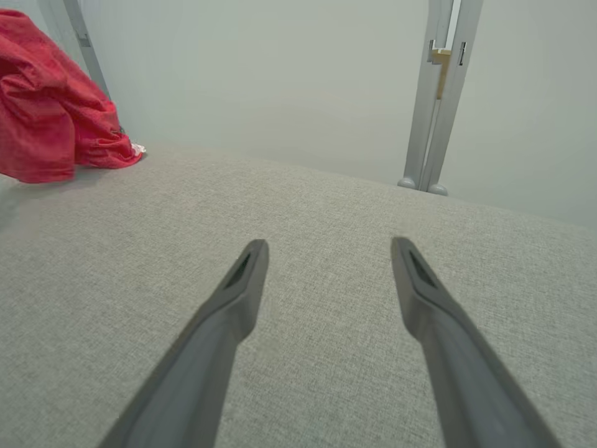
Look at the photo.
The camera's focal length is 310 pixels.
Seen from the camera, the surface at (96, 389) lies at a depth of eighteen centimetres.
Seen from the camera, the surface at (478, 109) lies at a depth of fifty-two centimetres.
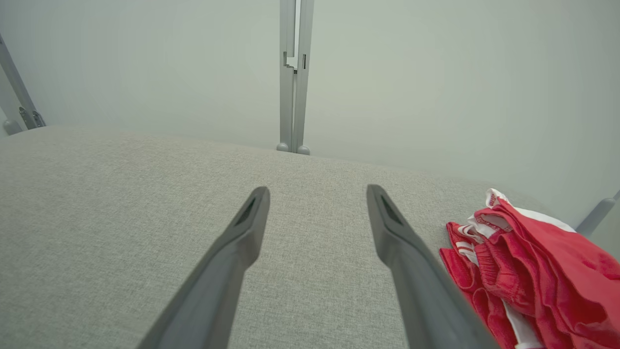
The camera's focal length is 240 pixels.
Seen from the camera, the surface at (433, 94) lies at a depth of sixty-three centimetres.
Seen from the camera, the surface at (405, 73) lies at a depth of sixty-one centimetres.
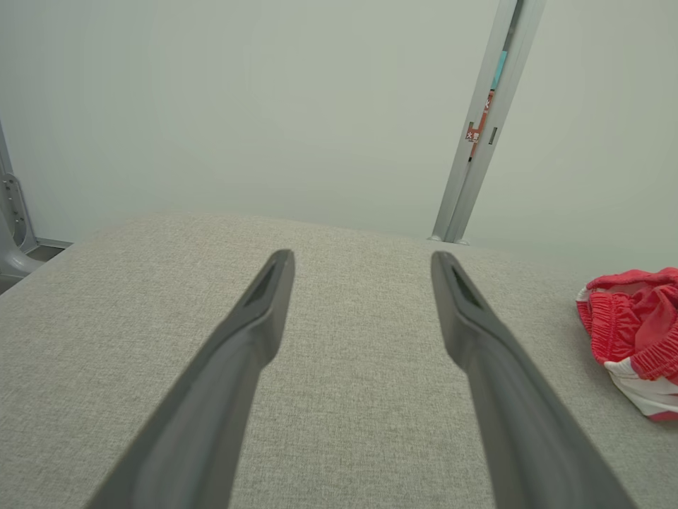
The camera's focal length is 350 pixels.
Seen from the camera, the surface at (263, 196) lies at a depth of seventy-eight centimetres.
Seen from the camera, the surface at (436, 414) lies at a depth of twenty-four centimetres.
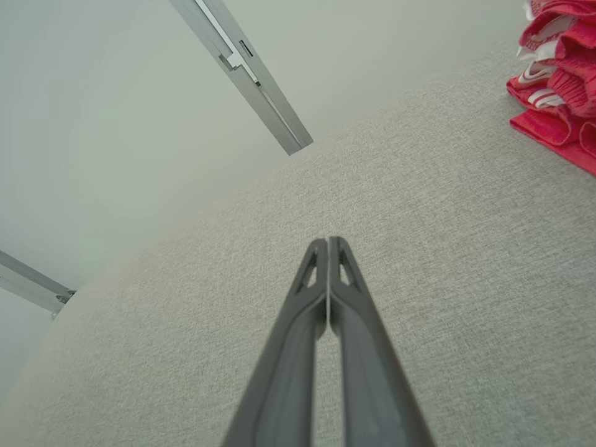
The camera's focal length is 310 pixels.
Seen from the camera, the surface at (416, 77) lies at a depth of sixty-four centimetres.
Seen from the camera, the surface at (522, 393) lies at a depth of thirteen centimetres.
